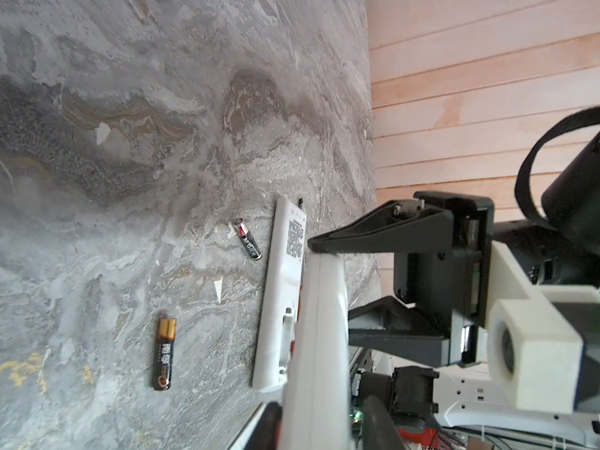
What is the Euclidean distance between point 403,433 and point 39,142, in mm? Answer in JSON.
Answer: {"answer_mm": 873}
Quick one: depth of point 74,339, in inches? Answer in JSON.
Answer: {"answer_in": 6.7}
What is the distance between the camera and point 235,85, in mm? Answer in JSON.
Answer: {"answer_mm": 293}
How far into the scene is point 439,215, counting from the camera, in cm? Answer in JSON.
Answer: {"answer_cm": 16.4}
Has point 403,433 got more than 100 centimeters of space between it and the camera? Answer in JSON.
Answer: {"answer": false}
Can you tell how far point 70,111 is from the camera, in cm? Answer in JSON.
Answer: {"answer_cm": 17.6}
